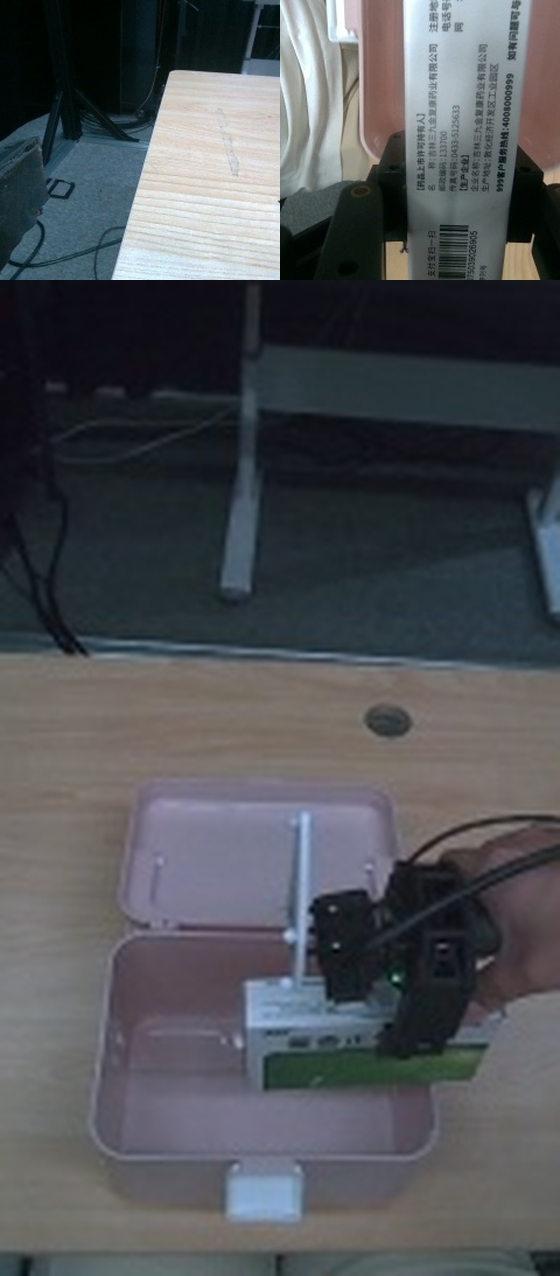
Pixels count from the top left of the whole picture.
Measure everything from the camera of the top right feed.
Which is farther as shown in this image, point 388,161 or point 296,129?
point 296,129

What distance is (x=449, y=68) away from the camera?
0.061 metres

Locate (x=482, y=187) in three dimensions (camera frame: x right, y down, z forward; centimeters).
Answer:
(1.7, 1.3, 7.1)

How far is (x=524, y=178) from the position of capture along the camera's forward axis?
7.6cm

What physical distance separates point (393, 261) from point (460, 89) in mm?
379

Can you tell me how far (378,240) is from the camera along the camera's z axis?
5.5 centimetres

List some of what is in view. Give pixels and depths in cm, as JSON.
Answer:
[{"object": "carton", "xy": [465, 117], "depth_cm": 6.5}]

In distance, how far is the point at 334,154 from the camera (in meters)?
0.369

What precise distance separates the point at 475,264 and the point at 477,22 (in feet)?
0.228

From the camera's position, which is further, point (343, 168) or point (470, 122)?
point (343, 168)

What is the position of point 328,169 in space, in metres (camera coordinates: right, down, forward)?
(-0.141, 0.046, 0.394)

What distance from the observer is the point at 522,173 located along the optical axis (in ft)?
0.248

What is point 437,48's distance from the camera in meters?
0.060

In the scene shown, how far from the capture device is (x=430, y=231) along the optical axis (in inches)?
3.00

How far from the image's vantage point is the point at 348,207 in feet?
0.218

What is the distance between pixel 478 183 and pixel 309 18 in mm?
287

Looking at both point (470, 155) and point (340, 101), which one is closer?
point (470, 155)
